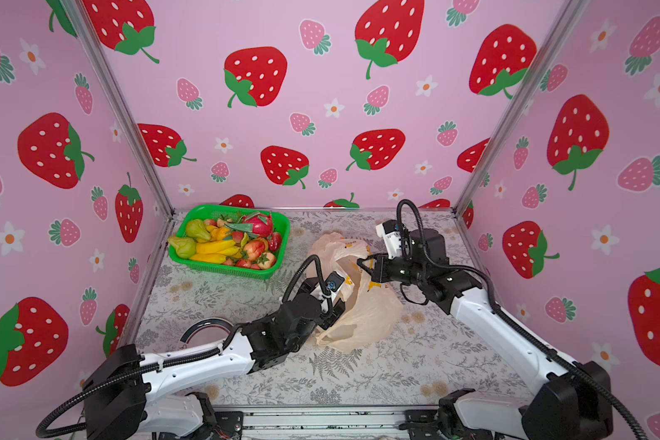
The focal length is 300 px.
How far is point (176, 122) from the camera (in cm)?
97.4
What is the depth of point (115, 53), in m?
0.83
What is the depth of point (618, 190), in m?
0.64
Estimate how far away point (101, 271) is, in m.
0.85
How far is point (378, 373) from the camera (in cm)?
84.2
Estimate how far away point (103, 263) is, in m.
0.86
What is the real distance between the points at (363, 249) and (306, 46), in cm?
56.9
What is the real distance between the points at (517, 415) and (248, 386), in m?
0.60
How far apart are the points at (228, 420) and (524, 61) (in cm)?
124.8
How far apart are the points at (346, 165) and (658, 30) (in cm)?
75.6
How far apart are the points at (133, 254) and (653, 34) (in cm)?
138.5
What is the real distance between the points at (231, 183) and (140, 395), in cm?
88.2
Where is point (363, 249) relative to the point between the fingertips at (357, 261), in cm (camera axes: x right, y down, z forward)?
0.7, -3.2, -3.8
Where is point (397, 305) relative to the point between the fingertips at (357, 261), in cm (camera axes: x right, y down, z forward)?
11.3, 12.2, 2.9
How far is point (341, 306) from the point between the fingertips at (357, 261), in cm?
16.9
